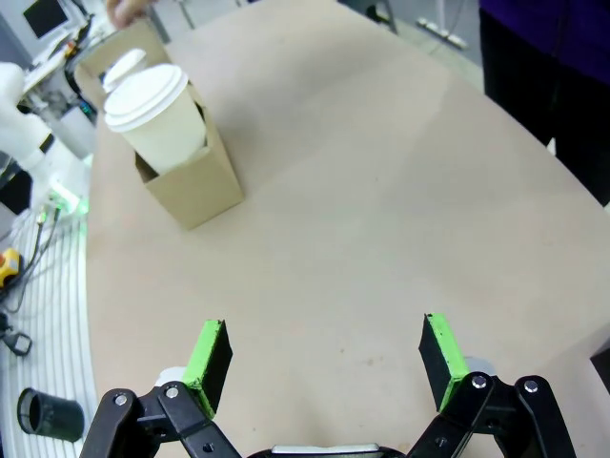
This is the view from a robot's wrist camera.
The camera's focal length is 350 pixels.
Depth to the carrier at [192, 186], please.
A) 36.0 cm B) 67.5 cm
A
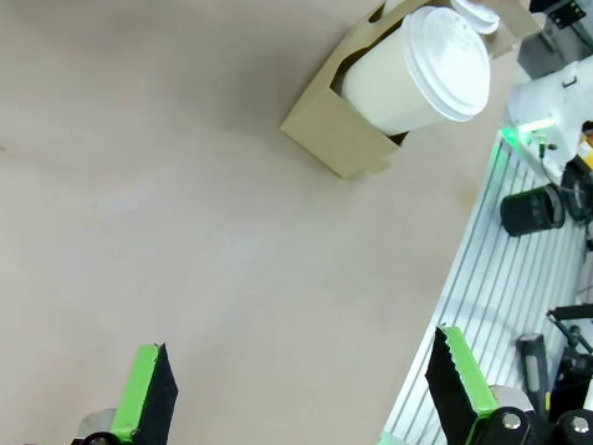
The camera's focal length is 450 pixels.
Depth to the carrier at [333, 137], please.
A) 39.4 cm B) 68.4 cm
A
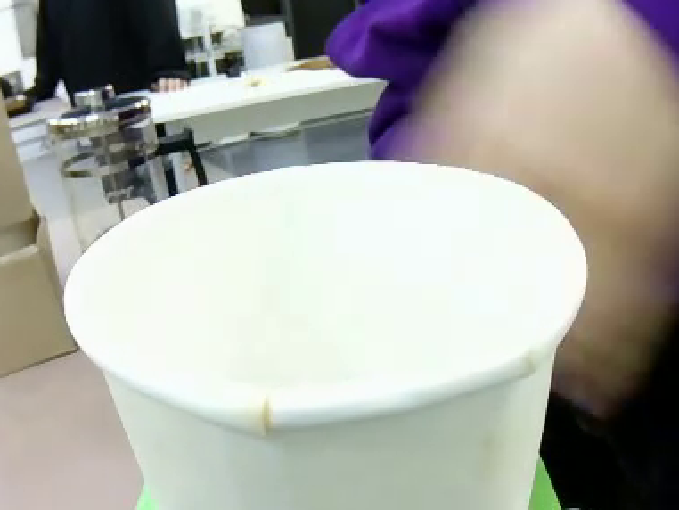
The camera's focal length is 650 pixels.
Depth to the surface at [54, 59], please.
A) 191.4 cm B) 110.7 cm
A
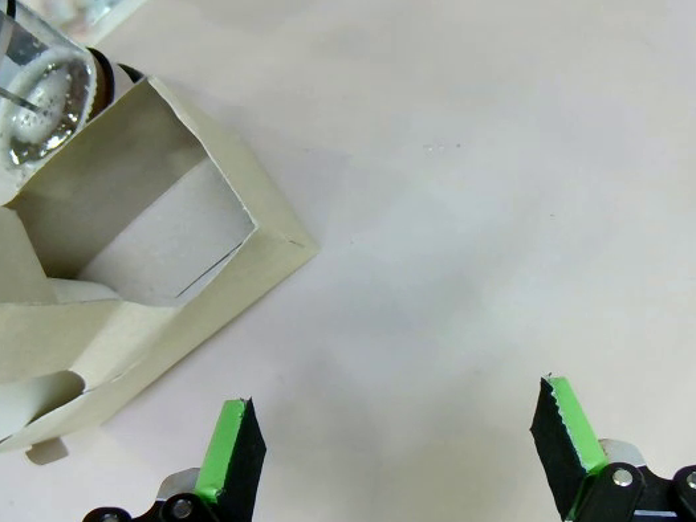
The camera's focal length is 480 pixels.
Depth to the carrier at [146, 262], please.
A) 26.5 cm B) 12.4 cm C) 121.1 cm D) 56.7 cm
A
